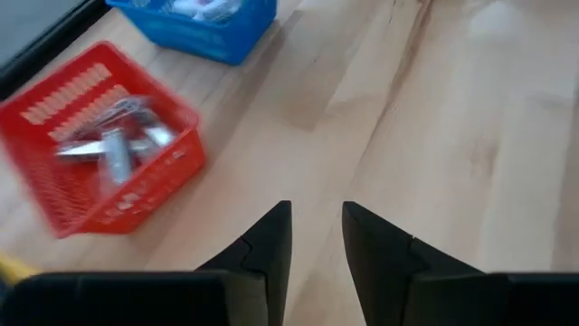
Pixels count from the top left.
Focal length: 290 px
point (245, 249) observed depth (centimeters): 6.9
point (200, 78) observed depth (centimeters): 30.4
point (453, 227) depth estimate (centimeters): 20.1
depth reading for point (140, 106) (centimeters): 26.0
real distance point (460, 16) to point (10, 156) (centimeters): 41.5
range to point (10, 156) (centimeters): 20.8
point (451, 40) distance from lens (centimeters): 28.6
viewer distance to point (460, 16) (centimeters): 30.1
